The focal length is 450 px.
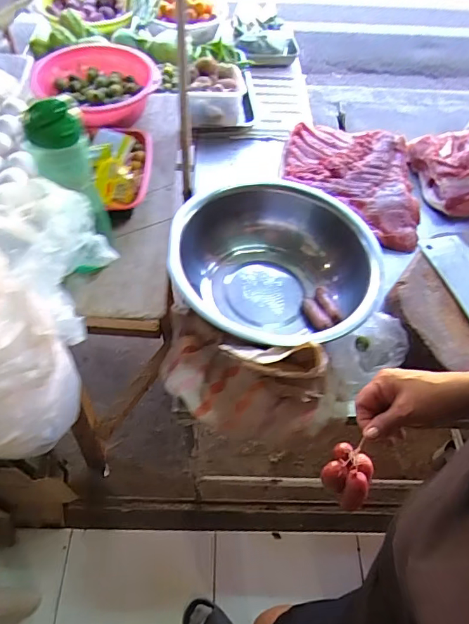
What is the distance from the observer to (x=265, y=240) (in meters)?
0.928

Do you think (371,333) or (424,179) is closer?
(371,333)

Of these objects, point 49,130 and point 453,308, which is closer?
point 49,130

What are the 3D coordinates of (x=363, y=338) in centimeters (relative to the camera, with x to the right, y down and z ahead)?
(23.6, 4.9, 82.4)

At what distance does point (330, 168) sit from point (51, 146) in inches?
26.33

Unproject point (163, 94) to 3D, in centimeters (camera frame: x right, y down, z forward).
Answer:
(-15.5, -47.4, 98.1)

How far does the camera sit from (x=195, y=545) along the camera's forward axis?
1186mm

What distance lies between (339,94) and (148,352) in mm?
1921

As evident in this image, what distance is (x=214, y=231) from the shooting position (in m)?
0.878

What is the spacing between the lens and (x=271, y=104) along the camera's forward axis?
126.7 centimetres

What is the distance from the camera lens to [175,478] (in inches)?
52.31

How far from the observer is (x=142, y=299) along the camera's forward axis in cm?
70.1

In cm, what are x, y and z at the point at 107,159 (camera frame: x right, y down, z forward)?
(-21.1, -25.4, 74.8)

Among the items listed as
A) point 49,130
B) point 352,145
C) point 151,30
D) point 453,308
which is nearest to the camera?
point 49,130

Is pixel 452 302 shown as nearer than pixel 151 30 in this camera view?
Yes

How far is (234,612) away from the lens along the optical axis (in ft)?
3.604

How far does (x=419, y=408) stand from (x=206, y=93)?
909mm

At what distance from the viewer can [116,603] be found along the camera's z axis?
1.109m

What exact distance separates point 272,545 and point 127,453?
0.488 meters

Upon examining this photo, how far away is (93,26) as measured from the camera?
48.67 inches

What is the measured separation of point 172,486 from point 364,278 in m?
0.861

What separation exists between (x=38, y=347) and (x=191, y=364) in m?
0.267

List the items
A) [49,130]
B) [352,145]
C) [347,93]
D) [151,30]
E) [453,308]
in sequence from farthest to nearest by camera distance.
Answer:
1. [347,93]
2. [151,30]
3. [352,145]
4. [453,308]
5. [49,130]
